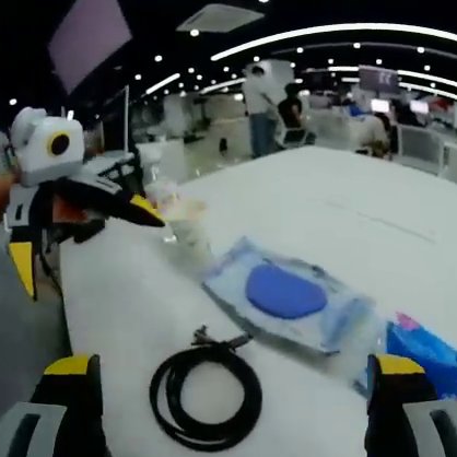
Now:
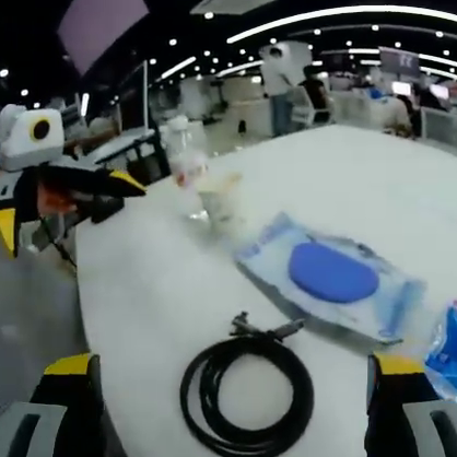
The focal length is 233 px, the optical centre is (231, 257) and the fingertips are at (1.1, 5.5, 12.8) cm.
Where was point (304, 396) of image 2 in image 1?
[254, 396]
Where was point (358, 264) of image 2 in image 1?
[309, 283]
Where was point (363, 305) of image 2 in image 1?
[309, 320]
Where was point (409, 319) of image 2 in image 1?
[351, 333]
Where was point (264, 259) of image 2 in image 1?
[224, 280]
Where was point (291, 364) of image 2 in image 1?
[242, 370]
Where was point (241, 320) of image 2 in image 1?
[201, 333]
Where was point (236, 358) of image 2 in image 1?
[197, 364]
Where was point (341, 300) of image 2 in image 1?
[289, 316]
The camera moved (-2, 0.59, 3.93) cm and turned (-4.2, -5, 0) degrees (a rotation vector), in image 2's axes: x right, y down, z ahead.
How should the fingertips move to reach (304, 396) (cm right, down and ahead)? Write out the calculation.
In image 1: (254, 396)
Lens distortion: too large to triangulate
Depth ≈ 14.6 cm
Right of the camera ≈ 5.5 cm
Down from the camera ≈ 10.4 cm
Offset = (right, down, depth) − fingertips = (5.5, 10.4, 14.6) − (1.1, 5.5, 12.8) = (4.4, 4.9, 1.8) cm
Would the fingertips close on that exact spot? no
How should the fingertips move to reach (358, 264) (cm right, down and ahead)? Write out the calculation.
In image 1: (309, 283)
Lens distortion: too large to triangulate
Depth ≈ 23.2 cm
Right of the camera ≈ 14.0 cm
Down from the camera ≈ 0.7 cm
Offset = (right, down, depth) − fingertips = (14.0, 0.7, 23.2) − (1.1, 5.5, 12.8) = (12.9, -4.8, 10.4) cm
Would the fingertips close on that exact spot? no
